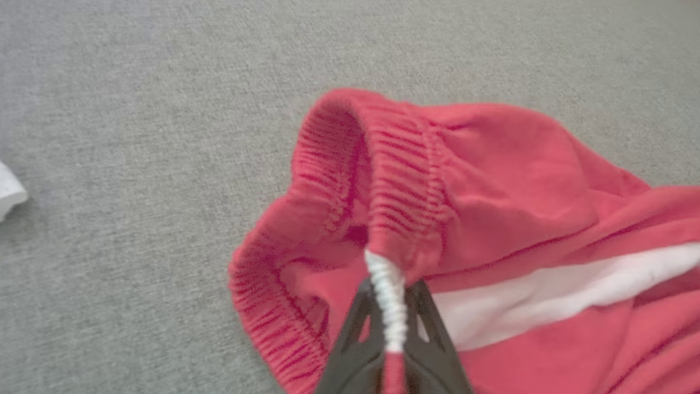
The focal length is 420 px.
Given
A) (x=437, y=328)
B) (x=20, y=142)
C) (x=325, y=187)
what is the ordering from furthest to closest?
(x=20, y=142) > (x=325, y=187) > (x=437, y=328)

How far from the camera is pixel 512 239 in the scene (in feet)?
0.364

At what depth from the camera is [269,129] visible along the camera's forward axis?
0.592 feet

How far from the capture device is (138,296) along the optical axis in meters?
0.128

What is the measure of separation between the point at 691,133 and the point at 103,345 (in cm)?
32.1

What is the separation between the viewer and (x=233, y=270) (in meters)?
0.119

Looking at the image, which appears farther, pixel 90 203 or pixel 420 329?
pixel 90 203

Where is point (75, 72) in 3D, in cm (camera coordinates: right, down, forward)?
(-11.0, -5.0, 18.5)

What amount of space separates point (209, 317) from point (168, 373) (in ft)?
0.063

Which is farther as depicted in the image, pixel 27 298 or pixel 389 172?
pixel 27 298

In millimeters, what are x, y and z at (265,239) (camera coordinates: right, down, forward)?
(-22, 12, 114)

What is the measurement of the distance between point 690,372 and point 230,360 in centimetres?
14.1

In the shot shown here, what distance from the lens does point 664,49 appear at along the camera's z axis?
0.321 metres

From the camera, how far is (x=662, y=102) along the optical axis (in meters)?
0.260

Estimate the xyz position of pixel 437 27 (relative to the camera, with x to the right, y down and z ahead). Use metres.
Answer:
(0.053, -0.101, 0.260)

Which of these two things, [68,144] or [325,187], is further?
[68,144]

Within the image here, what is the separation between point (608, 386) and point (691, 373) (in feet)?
0.105

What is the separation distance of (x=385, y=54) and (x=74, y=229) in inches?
6.44

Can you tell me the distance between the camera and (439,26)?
0.263m

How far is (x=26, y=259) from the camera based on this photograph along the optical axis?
130 millimetres

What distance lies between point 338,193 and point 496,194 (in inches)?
1.63

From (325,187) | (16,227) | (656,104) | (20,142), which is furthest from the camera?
(656,104)

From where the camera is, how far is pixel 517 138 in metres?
0.122
